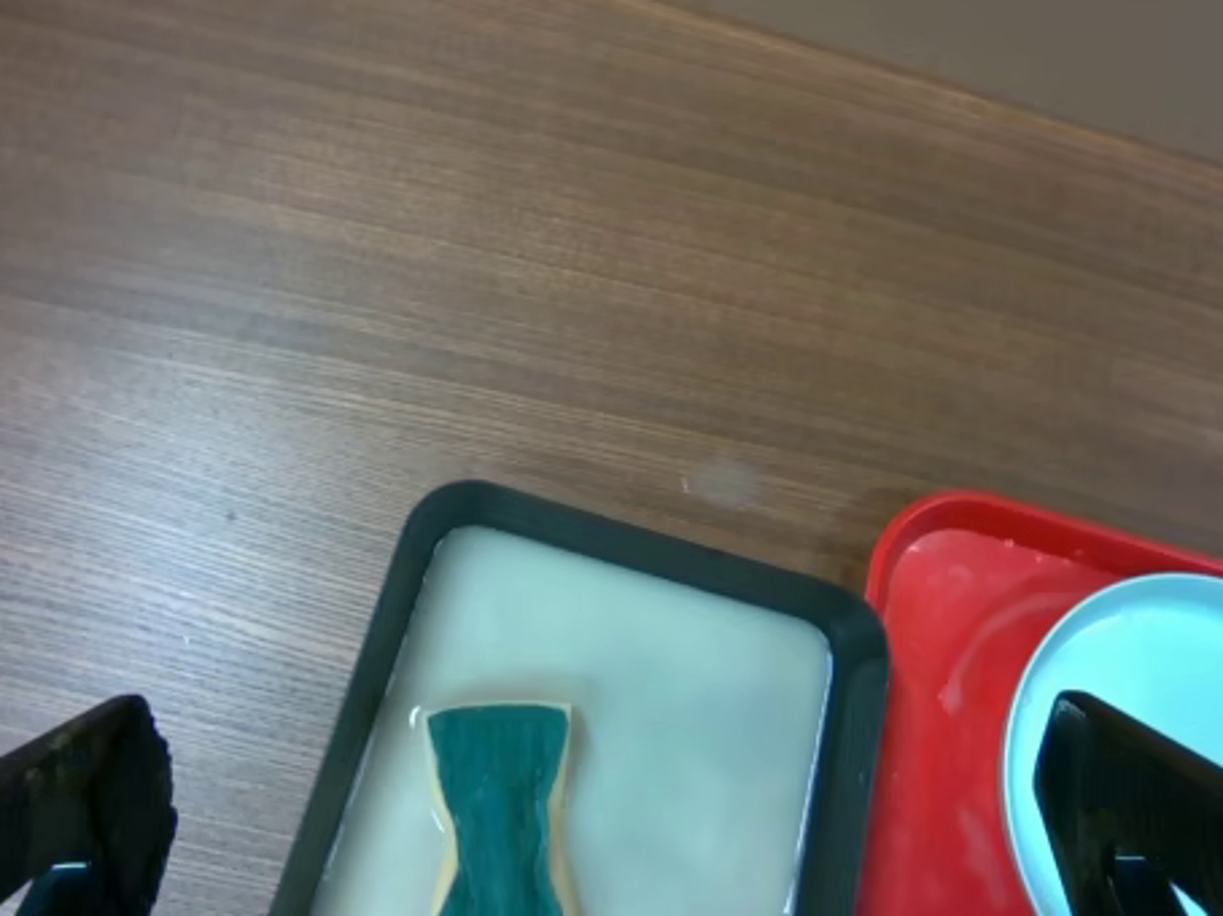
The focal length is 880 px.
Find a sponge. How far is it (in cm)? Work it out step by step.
Position in the image: (499, 742)
Edges: (441, 813), (562, 808)
Size in the image = sqrt((562 - 441)^2 + (813 - 808)^2) = 121 px
Real size: about 4.3 cm
Depth = focal length * real size / size in the image = 880 * 4.3 / 121 = 31.3 cm
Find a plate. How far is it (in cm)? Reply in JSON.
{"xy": [1186, 647], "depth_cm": 36.8}
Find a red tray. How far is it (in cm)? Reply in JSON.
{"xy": [989, 564], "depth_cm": 38.1}
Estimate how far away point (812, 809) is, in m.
0.335
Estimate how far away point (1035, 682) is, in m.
0.353
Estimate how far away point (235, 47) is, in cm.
43.9
